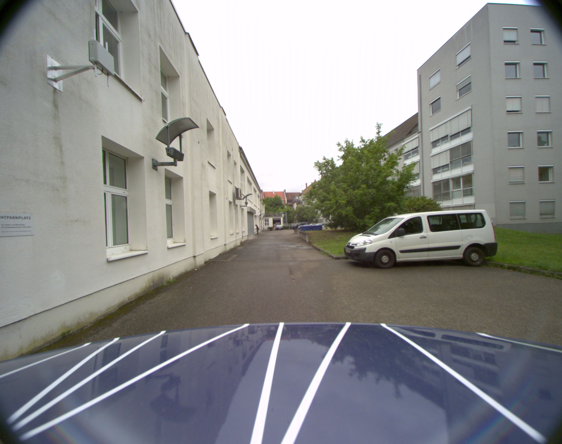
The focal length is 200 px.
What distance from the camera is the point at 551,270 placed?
17.5 ft

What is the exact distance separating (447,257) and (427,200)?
16.1m

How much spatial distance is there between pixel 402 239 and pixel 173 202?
7732 mm

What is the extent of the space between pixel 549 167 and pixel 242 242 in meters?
28.0

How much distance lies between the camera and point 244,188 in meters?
21.5

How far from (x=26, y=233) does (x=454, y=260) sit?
9.87 m

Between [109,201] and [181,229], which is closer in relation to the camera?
[109,201]

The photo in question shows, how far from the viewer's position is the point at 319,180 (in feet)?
61.6

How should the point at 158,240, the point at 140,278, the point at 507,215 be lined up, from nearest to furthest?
the point at 140,278 → the point at 158,240 → the point at 507,215

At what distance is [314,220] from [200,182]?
63844 mm

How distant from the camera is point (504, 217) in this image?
680 inches

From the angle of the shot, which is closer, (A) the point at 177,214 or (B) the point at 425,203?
(A) the point at 177,214

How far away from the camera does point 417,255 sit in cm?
653

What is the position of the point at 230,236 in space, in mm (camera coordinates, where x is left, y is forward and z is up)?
(3477, 13383, -849)

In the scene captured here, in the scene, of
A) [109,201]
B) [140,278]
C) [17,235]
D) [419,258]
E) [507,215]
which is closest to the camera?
[17,235]

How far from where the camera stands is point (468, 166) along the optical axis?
19.3 m

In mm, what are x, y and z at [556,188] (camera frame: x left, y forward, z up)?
(-24153, 17359, 3167)

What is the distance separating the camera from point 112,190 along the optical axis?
4.69 m

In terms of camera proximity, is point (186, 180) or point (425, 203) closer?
point (186, 180)

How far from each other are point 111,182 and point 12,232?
2728 mm

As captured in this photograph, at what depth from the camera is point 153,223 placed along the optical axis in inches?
201

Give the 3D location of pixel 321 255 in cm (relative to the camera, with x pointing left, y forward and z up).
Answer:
(-212, 1059, -170)

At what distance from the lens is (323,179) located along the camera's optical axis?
17.3m
